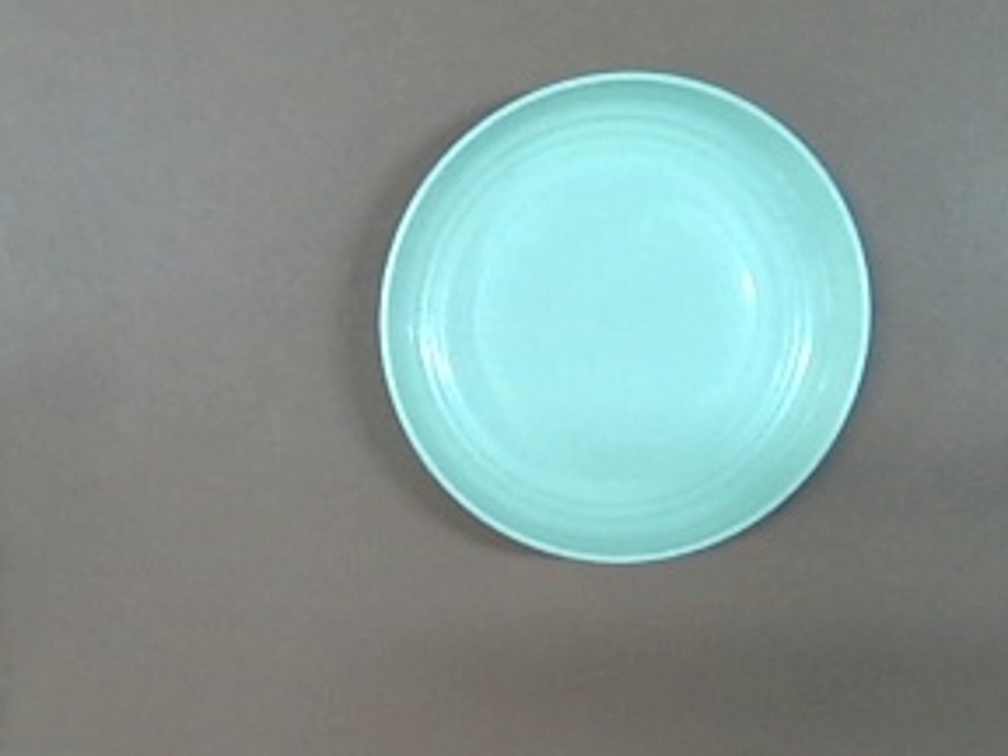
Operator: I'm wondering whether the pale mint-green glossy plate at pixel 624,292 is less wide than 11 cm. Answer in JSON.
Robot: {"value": false}
